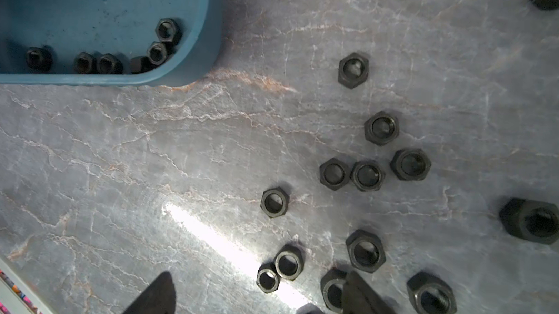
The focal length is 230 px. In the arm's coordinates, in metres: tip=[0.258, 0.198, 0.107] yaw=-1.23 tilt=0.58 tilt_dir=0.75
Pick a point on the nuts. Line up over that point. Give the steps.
Nuts: at (367, 176)
Spot straight below the gripper: (285, 232)
Gap right in the image ~ 0.061 m
Gap up in the image ~ 0.043 m
Image right, in the arm's axes = (cos(yaw), sin(yaw)) = (cos(-1.23), sin(-1.23)) = (0.334, -0.942)
Image up, in the arm's axes = (-sin(yaw), cos(yaw)) = (0.942, 0.334)
Move = gap right * image right + gap up * image up = 0.061 * (0.334, -0.942) + 0.043 * (0.942, 0.334) = (0.061, -0.043) m
Goal = tip + move = (0.258, 0.198) + (0.061, -0.043) = (0.319, 0.155) m
Length of the move = sqrt(0.061**2 + (-0.043)**2) = 0.075 m
Lined up before moving (within 0.02 m)? 0.075 >= 0.02, so no
